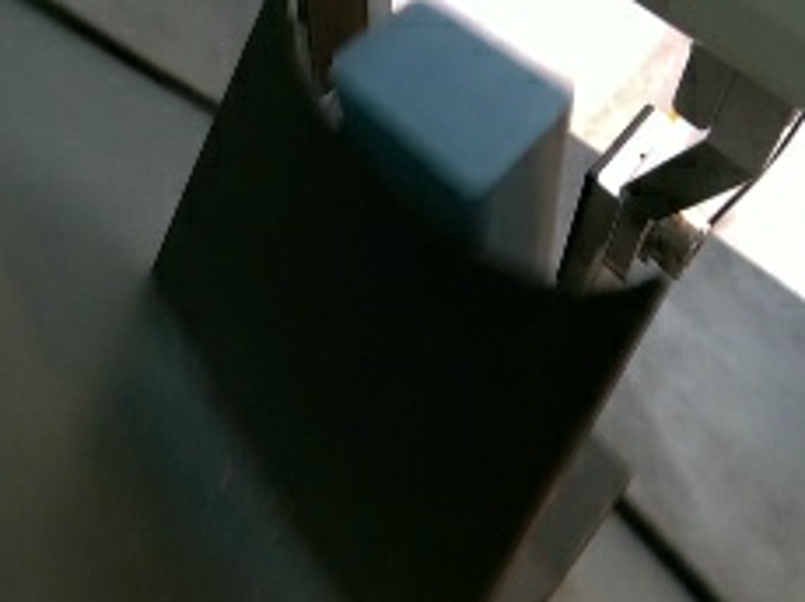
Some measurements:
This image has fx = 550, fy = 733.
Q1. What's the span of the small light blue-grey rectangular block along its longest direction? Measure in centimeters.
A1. About 5.6cm, I think.

